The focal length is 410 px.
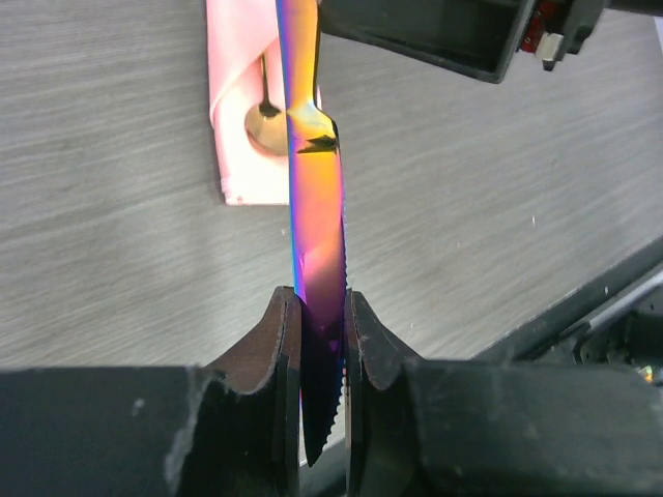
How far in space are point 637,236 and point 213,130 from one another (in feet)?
1.793

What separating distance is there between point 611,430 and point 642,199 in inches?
25.64

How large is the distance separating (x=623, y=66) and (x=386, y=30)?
1.802ft

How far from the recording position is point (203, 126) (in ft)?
0.975

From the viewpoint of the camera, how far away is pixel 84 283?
0.258 metres

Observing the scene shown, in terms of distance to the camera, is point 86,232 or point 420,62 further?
point 420,62

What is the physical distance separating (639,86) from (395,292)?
492 mm

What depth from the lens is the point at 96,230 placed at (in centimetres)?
26.3

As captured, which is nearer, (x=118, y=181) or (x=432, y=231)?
(x=118, y=181)

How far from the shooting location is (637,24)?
561mm

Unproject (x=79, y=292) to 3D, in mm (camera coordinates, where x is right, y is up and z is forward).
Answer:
(-161, -27, 257)

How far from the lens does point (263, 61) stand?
1.016 ft

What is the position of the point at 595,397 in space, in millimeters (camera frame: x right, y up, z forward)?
(21, -12, 32)

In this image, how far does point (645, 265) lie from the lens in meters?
0.537

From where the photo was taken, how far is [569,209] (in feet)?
1.548

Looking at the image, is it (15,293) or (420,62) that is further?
(420,62)

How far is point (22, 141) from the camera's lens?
0.249 m

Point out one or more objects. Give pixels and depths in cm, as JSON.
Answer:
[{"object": "knife", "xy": [316, 186], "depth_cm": 13.9}, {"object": "napkin", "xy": [236, 62], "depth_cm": 29.1}]
